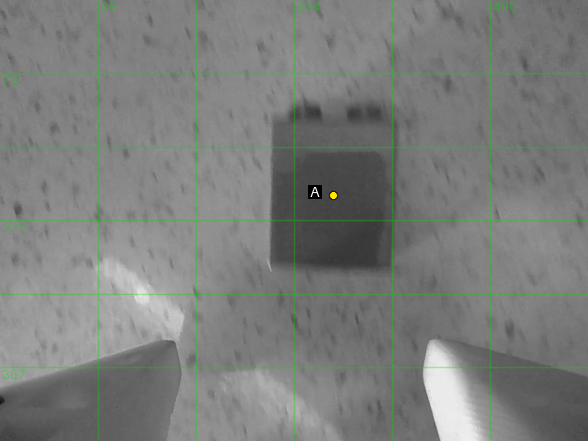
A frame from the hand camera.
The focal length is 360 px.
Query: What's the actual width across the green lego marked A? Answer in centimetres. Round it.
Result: 3 centimeters.
